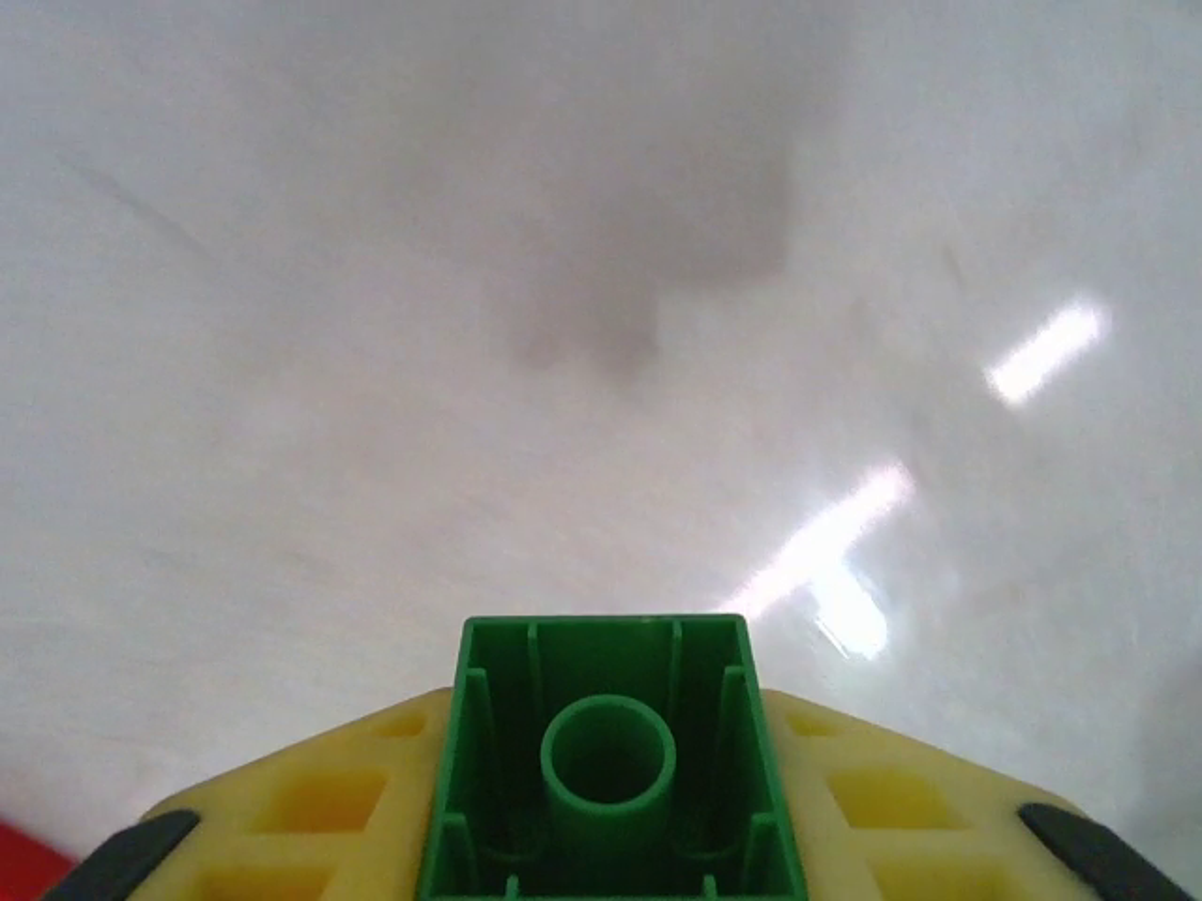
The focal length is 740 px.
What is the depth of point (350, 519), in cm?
17.6
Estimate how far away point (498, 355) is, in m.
0.153
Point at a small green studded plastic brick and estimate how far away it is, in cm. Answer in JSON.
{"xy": [607, 770], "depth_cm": 8.4}
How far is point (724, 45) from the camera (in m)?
0.125
